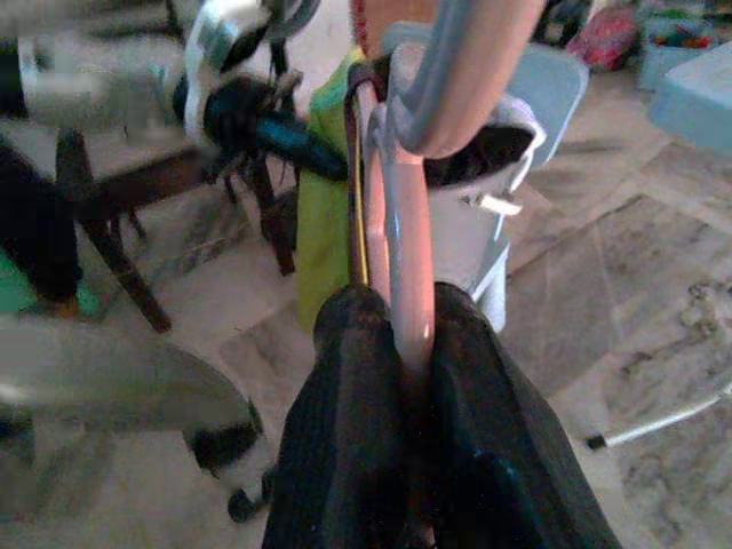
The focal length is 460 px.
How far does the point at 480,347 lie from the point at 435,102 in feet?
0.116

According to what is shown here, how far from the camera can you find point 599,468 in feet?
2.930

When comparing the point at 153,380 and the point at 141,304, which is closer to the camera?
the point at 153,380

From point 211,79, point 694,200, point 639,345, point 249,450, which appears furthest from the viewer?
point 694,200

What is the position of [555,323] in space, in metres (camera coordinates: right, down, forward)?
(0.455, 0.132, 1.103)

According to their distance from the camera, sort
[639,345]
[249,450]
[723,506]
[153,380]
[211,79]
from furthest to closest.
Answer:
1. [639,345]
2. [723,506]
3. [249,450]
4. [153,380]
5. [211,79]

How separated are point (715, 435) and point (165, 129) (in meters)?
1.110

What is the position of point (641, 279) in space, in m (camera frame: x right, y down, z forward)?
(0.698, 0.029, 1.160)

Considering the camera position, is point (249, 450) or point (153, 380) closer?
point (153, 380)

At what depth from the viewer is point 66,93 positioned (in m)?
0.329

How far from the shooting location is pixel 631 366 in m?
1.016

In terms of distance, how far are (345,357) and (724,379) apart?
121.8 centimetres

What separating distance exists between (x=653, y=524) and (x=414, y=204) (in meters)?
1.031

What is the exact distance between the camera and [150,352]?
0.499 meters

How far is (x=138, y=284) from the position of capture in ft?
3.578

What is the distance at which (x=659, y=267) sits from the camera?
1177 mm

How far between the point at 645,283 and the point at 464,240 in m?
0.707

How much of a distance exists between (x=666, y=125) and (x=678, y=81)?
0.128 feet

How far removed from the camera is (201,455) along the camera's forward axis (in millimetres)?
584

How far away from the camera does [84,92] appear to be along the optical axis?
0.331 metres

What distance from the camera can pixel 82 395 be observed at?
16.44 inches

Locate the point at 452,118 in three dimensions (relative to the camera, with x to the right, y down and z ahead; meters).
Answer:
(0.011, -0.020, 0.061)

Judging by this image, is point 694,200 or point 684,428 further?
point 694,200
